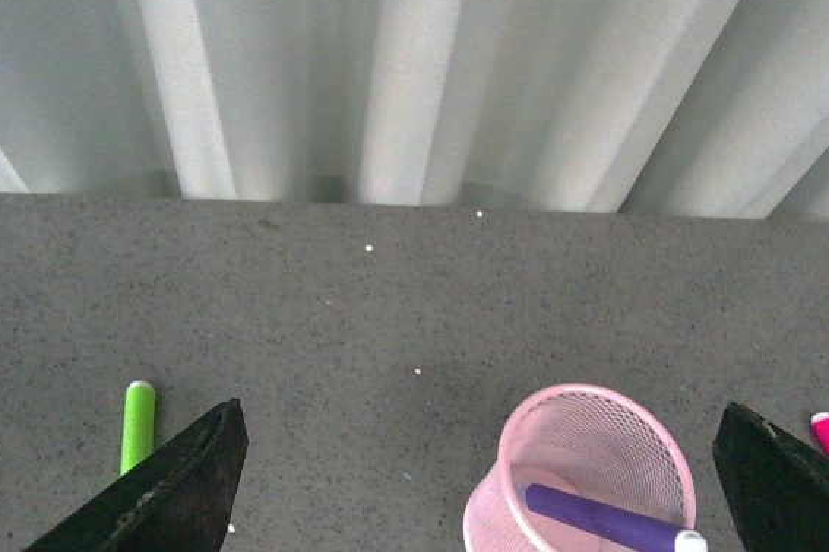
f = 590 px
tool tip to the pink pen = 41.6cm.
